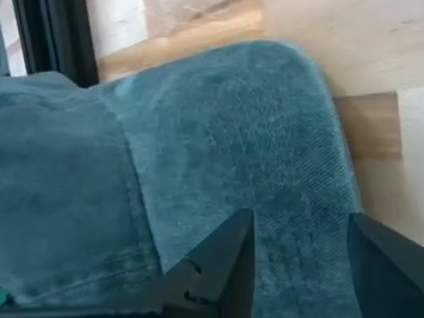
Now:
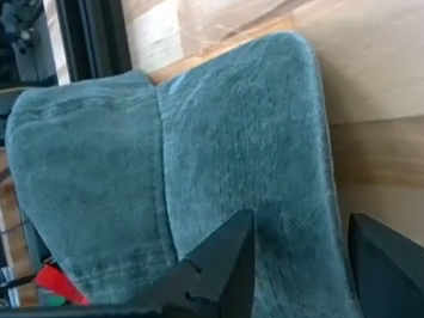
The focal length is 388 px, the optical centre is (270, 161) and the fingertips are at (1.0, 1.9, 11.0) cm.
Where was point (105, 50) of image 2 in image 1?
[65, 27]
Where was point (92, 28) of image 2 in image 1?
[51, 5]
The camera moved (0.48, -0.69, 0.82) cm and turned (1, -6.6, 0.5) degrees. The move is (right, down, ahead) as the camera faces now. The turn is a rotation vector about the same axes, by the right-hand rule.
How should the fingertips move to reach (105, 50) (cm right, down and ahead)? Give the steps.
In image 1: (65, 27)
Lens distortion: small, but there's too little parallax to triangulate reliably
Depth by eye ≈ 25.1 cm
Right of the camera = (x − centre x) × depth / focal length = (105 − 270) × 25.1 / 388 = -10.7 cm
Down from the camera = (y − centre y) × depth / focal length = (50 − 161) × 25.1 / 388 = -7.2 cm
Offset = (right, down, depth) − fingertips = (-10.7, -7.2, 25.1) − (1.0, 1.9, 11.0) = (-11.7, -9.1, 14.1) cm
Would closing now pinch that exact spot? no
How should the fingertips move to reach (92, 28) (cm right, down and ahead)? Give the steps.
In image 1: (51, 5)
Lens distortion: small, but there's too little parallax to triangulate reliably
Depth by eye ≈ 24.9 cm
Right of the camera ≈ -11.6 cm
Down from the camera ≈ -8.6 cm
Offset = (right, down, depth) − fingertips = (-11.6, -8.6, 24.9) − (1.0, 1.9, 11.0) = (-12.6, -10.5, 13.9) cm
Would closing now pinch that exact spot? no
